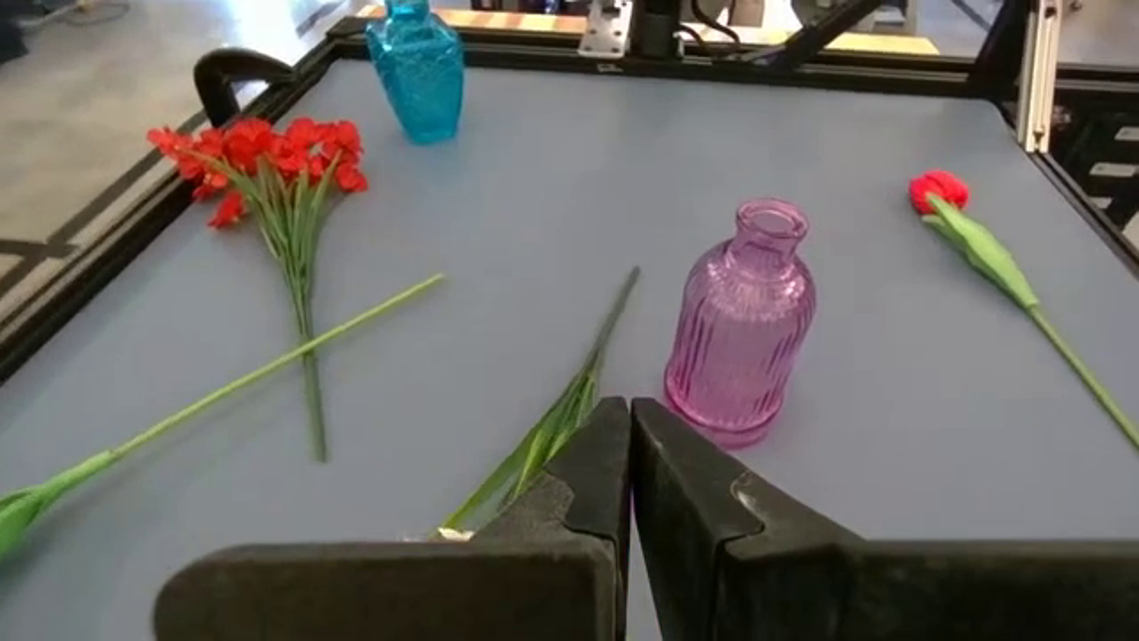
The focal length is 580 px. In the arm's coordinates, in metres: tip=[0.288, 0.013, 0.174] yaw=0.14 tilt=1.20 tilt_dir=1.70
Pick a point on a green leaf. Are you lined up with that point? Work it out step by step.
Green leaf: at (986, 255)
Going straight down, the gripper lands: below the image
Gap right in the image ≈ 0.288 m
Gap up in the image ≈ 0.271 m
Image right, in the arm's axes = (cos(yaw), sin(yaw)) = (cos(0.14), sin(0.14)) = (0.990, 0.140)
Image up, in the arm's axes = (-sin(yaw), cos(yaw)) = (-0.140, 0.990)
Move = gap right · image right + gap up · image up = 0.288 · (0.990, 0.140) + 0.271 · (-0.140, 0.990) = (0.247, 0.309) m
Target = tip + move = (0.288, 0.013) + (0.247, 0.309) = (0.535, 0.322) m
Length of the move = √(0.247² + 0.309²) = 0.396 m
Lined up (within 0.02 m)? 0.396 ≥ 0.02, so no
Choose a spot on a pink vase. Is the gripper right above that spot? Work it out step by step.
Pink vase: at (750, 291)
Going straight down, the gripper lands: below the image
Gap right in the image ≈ 0.069 m
Gap up in the image ≈ 0.135 m
Image right, in the arm's axes = (cos(yaw), sin(yaw)) = (cos(0.14), sin(0.14)) = (0.990, 0.140)
Image up, in the arm's axes = (-sin(yaw), cos(yaw)) = (-0.140, 0.990)
Move = gap right · image right + gap up · image up = 0.069 · (0.990, 0.140) + 0.135 · (-0.140, 0.990) = (0.049, 0.143) m
Target = tip + move = (0.288, 0.013) + (0.049, 0.143) = (0.337, 0.156) m
Length of the move = √(0.049² + 0.143²) = 0.151 m
Lined up (within 0.02 m)? 0.151 ≥ 0.02, so no
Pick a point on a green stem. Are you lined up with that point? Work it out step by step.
Green stem: at (1106, 399)
Going straight down, the gripper lands: below the image
Gap right in the image ≈ 0.310 m
Gap up in the image ≈ 0.157 m
Image right, in the arm's axes = (cos(yaw), sin(yaw)) = (cos(0.14), sin(0.14)) = (0.990, 0.140)
Image up, in the arm's axes = (-sin(yaw), cos(yaw)) = (-0.140, 0.990)
Move = gap right · image right + gap up · image up = 0.310 · (0.990, 0.140) + 0.157 · (-0.140, 0.990) = (0.285, 0.199) m
Target = tip + move = (0.288, 0.013) + (0.285, 0.199) = (0.573, 0.212) m
Length of the move = √(0.285² + 0.199²) = 0.348 m
Lined up (within 0.02 m)? 0.348 ≥ 0.02, so no
